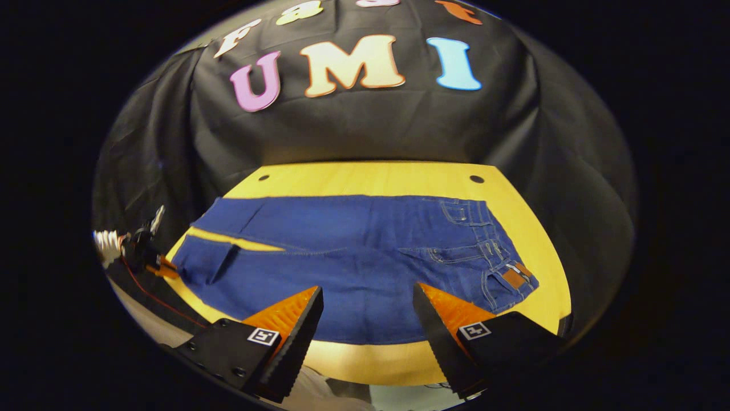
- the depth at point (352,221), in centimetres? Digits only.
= 40.5
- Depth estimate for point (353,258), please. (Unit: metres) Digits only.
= 0.321
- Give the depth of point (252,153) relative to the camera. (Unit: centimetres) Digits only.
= 66.9
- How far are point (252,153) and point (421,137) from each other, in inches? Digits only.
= 27.9
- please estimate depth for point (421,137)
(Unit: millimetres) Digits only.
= 555
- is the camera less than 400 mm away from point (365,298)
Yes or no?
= yes
